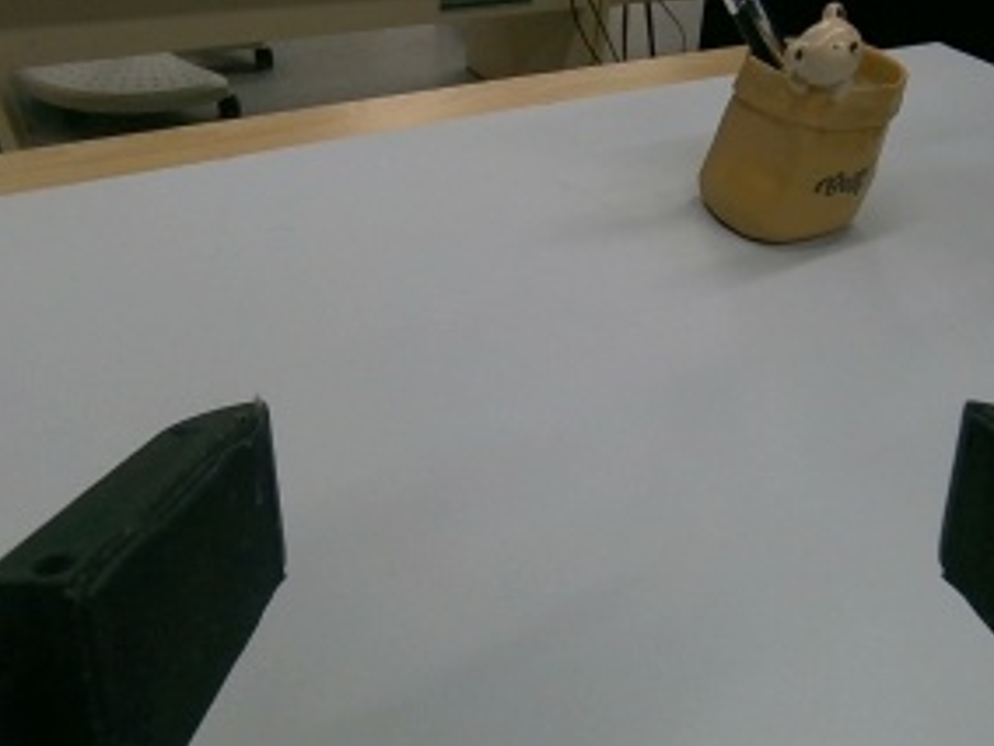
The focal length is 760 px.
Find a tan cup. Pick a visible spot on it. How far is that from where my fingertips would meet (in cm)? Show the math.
Where the fingertips would meet: pixel (597, 442), depth ≈ 11.4 cm
Tan cup: pixel (796, 141), depth ≈ 34.2 cm
Ahead = object depth − fingertip depth = 34.2 − 11.4 = 22.8 cm
Right of the fingertips ≈ 10.9 cm
Down from the fingertips ≈ -12.0 cm
Distance = √(ahead² + right² + down²) = √(22.8² + 10.9² + (-12.0)²) = 28.0 cm
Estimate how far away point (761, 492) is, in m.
0.25
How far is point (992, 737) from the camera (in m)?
0.20
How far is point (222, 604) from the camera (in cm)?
7.7
